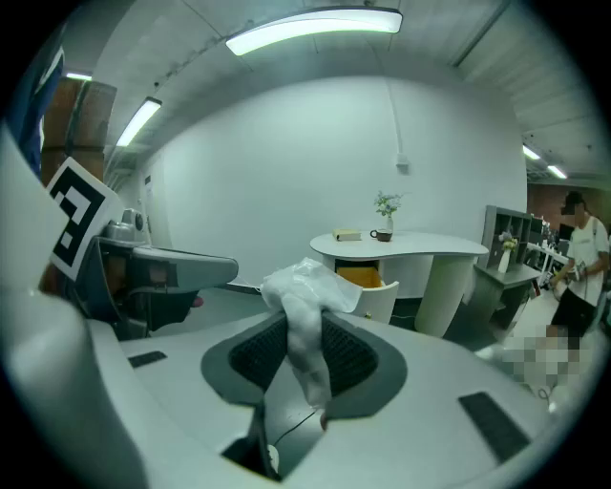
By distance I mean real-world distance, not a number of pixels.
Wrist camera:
> how far the spot at x=326, y=166 from the spot at x=292, y=144
~360 millimetres
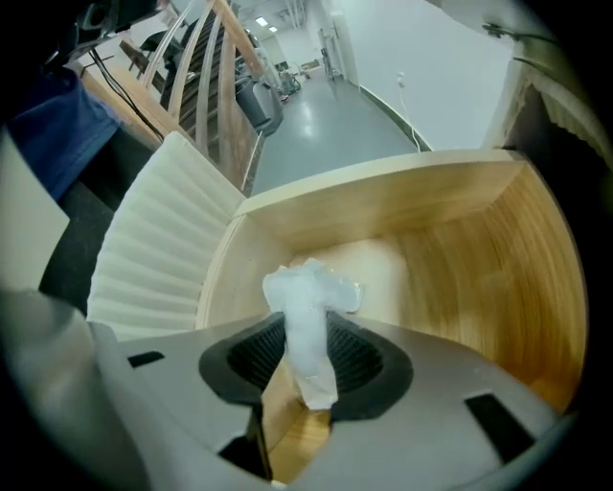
> how far the spot at x=238, y=195 from the spot at x=367, y=312
~168 millimetres
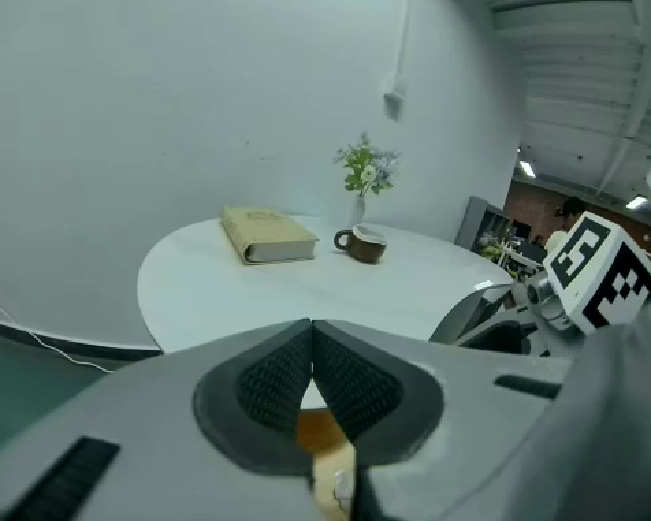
> how far the spot at x=447, y=183 from the spot at x=244, y=137
~1152 millimetres
